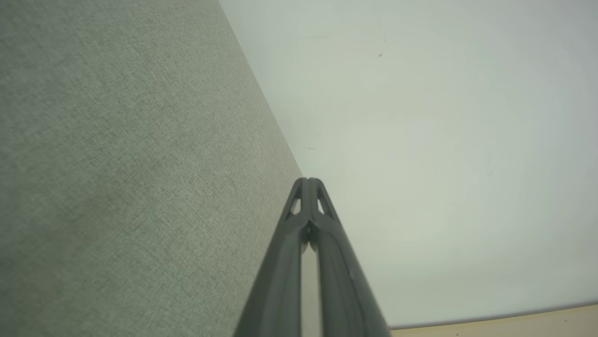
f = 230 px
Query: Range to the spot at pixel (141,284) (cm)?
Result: 13 cm.
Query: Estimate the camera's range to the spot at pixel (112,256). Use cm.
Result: 12 cm.
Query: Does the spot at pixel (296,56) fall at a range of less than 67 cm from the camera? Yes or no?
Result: Yes.
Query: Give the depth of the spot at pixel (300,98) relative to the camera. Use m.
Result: 0.58 m.
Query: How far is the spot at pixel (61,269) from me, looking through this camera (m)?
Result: 0.10 m.
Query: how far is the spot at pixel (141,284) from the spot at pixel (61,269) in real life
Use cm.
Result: 4 cm.
